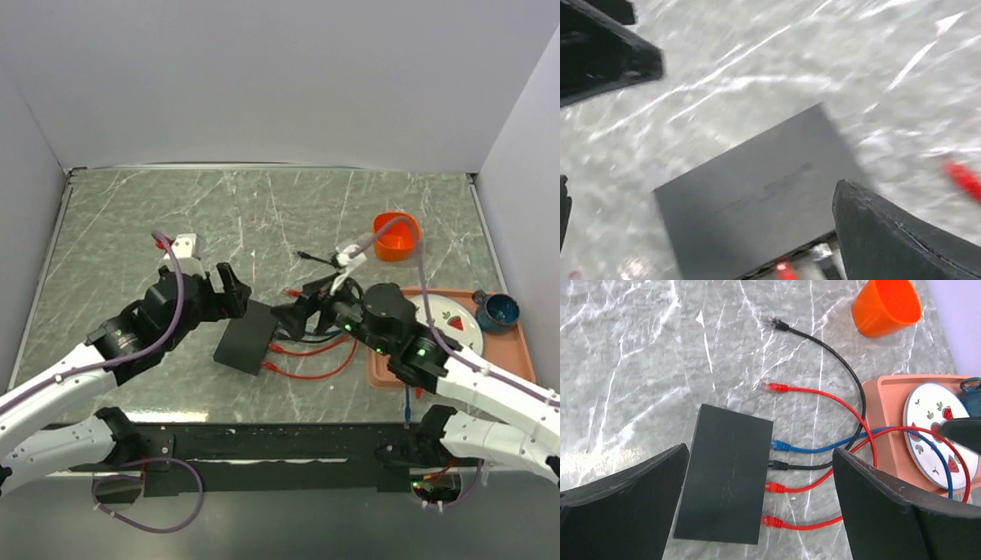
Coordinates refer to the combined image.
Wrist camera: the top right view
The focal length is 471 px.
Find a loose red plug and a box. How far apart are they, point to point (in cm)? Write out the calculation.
Loose red plug: at (963, 176), depth ≈ 34.0 cm
Box: at (760, 188), depth ≈ 36.7 cm
Gap across the image ≈ 14.6 cm
Depth gap = 36.7 − 34.0 = 2.7 cm
Distance = √(gap across the image² + depth gap²) = √(14.6² + 2.7²) = 14.8 cm
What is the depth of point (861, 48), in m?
0.426
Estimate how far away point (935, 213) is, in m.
0.340
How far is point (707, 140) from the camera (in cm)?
43.4
